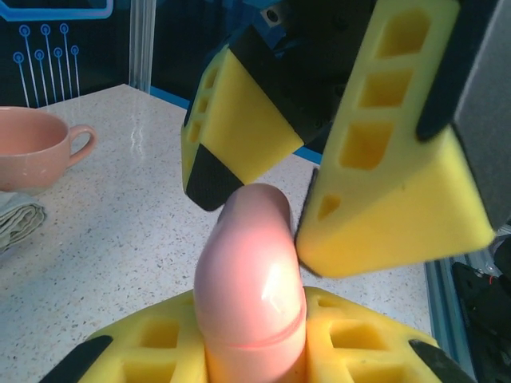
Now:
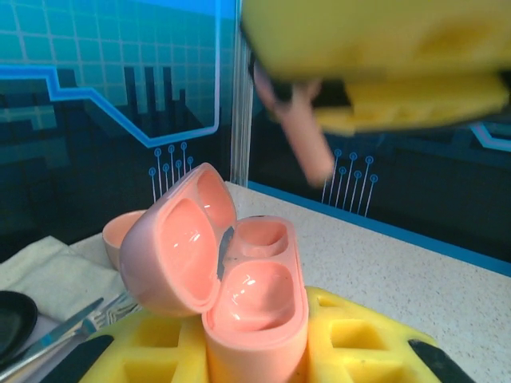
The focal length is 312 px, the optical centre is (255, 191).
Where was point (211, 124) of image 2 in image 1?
[103, 6]
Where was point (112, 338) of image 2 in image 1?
on the gripper
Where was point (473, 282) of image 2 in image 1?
hidden
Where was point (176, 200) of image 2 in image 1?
moved
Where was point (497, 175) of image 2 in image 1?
hidden
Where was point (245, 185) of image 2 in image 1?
[147, 91]
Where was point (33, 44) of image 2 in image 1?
out of view
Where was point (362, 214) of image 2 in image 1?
hidden
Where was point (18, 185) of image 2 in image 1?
out of view
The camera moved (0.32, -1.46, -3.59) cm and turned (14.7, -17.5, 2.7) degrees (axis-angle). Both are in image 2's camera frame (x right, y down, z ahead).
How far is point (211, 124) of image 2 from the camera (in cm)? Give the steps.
Same point in image 1: (103, 6)
Lens distortion: small
With the camera's turn undone = (103, 6) rotated by (-14.7, 17.5, -2.7) degrees = (213, 117)
Parallax in y = 117 - 124 = -7 px, too small to triangulate
Depth by eye ≈ 77.2 cm
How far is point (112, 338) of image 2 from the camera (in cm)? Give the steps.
Same point in image 1: it moves with the camera, so can't triangulate
Depth by eye ≈ 6.4 cm
